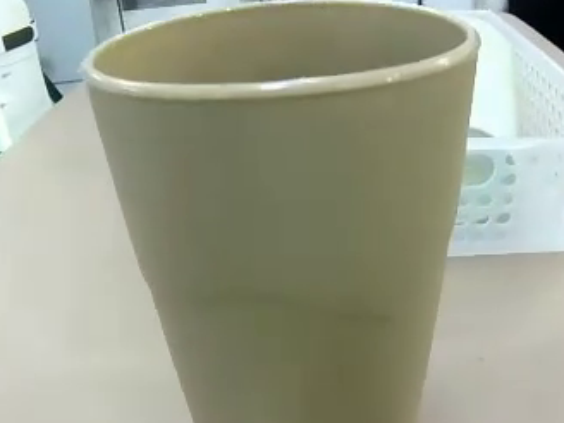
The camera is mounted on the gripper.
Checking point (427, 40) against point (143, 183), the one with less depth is point (143, 183).
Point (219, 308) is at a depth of 0.126 m.
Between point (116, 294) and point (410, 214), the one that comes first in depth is point (410, 214).
